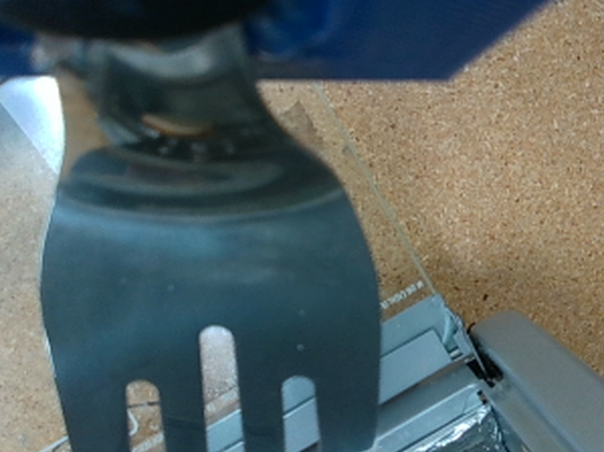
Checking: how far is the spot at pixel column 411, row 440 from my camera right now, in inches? 7.8 in
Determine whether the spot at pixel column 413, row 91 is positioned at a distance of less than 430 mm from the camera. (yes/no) yes
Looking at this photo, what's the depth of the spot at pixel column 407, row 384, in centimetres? 20.8 cm
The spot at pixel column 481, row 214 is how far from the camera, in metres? 0.275 m
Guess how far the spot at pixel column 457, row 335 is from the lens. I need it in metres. 0.207 m
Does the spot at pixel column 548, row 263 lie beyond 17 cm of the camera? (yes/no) yes
